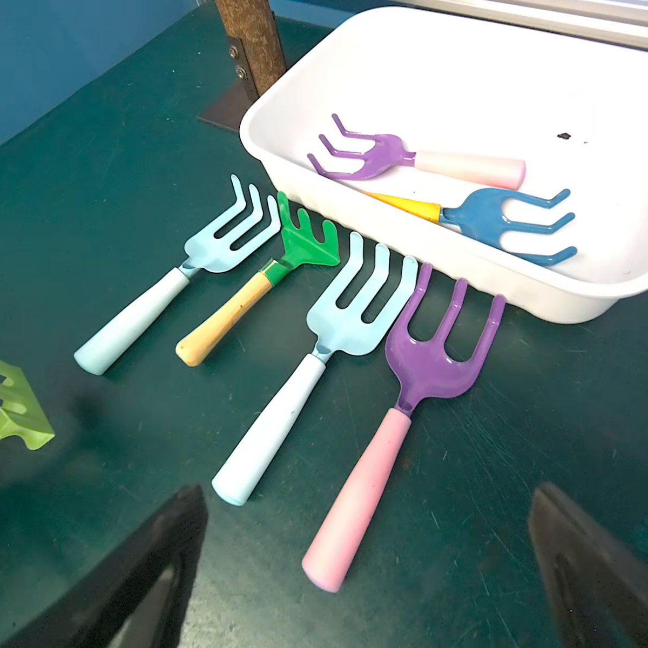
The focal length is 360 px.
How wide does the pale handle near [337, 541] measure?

Around 2.4 centimetres.

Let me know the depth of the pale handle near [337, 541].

Around 21.9 centimetres.

